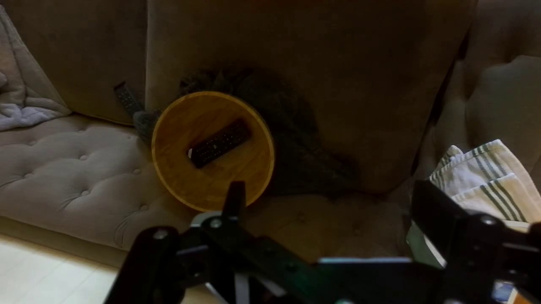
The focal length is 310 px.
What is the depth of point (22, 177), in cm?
79.7
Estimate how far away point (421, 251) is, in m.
0.644
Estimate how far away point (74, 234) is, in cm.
75.1
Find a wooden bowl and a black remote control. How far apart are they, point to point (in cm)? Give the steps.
Wooden bowl: at (222, 179), depth ~ 80.1 cm
Black remote control: at (219, 144), depth ~ 77.8 cm
Offset across the image ~ 9.0 cm
Depth offset = 80.1 - 77.8 = 2.3 cm
Distance = sqrt(offset across the image**2 + depth offset**2) = sqrt(9.0**2 + 2.3**2) = 9.3 cm
